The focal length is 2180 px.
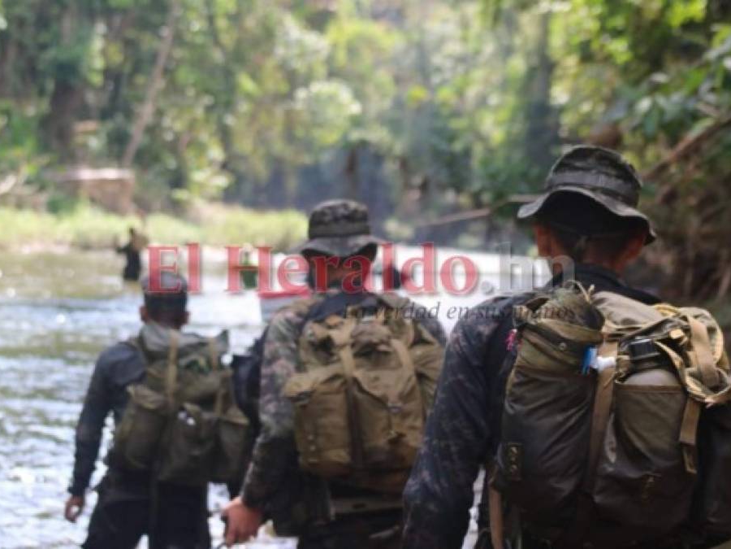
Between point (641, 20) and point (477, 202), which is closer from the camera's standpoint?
point (641, 20)

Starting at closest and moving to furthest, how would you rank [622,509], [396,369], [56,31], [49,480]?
[622,509]
[396,369]
[49,480]
[56,31]

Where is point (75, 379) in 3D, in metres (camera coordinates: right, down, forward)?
(-2.90, 1.05, 21.83)

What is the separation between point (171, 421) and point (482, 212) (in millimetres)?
10027

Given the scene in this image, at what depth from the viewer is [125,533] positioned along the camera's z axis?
8.90 m

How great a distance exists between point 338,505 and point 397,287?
3291 mm

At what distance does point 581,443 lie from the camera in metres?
3.98

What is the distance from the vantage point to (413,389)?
6.92m

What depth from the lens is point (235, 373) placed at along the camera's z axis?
9.04 meters

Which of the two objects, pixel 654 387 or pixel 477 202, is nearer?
pixel 654 387

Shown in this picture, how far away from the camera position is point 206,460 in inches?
343

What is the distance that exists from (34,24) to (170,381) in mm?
69531

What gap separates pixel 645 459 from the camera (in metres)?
3.95

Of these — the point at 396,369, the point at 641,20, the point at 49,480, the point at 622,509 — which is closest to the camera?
the point at 622,509

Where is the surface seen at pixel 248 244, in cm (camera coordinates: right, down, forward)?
(-320, -83, 5989)

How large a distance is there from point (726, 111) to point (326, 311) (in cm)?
749

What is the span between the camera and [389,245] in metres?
8.19

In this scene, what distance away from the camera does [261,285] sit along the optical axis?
20.8 meters

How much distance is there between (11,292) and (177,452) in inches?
1096

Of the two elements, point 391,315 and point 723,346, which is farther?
point 391,315

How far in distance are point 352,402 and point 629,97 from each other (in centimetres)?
1107

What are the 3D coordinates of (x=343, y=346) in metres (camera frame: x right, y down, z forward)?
(-0.07, 0.23, 6.91)

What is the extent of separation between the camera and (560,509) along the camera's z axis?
4049 millimetres
